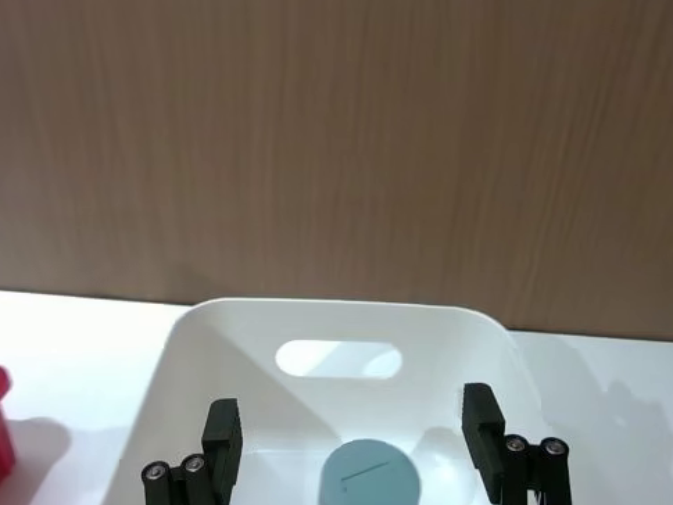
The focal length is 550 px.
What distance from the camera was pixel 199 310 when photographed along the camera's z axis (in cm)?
32.3

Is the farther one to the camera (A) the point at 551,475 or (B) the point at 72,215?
(B) the point at 72,215

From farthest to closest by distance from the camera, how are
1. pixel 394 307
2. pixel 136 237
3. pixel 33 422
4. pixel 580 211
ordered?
pixel 136 237 → pixel 580 211 → pixel 33 422 → pixel 394 307

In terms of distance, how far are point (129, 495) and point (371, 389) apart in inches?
6.74

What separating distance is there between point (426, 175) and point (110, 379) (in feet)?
0.98

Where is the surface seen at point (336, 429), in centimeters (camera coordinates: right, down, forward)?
(0.0, 12.2, 38.1)

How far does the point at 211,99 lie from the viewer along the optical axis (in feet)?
1.35

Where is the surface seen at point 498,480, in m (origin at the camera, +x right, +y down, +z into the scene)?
(0.040, 0.057, 0.137)

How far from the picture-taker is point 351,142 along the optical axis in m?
0.42

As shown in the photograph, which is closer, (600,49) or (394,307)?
(394,307)

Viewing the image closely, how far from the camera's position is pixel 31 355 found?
45.1 cm

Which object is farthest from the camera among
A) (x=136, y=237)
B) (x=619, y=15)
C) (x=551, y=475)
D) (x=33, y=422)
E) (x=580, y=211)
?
(x=136, y=237)

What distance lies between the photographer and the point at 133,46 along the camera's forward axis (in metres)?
0.39

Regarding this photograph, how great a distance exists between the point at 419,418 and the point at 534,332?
0.644 ft

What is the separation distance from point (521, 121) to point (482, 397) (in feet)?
0.99

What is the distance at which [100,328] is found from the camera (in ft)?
1.58

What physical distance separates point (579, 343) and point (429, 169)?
0.731 ft

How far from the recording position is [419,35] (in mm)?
378

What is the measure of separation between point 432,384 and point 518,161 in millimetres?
188

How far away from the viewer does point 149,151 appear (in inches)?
17.17

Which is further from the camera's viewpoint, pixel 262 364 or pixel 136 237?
pixel 136 237

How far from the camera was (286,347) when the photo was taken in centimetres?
34.8

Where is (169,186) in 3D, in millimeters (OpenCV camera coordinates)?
(-138, -55, 452)
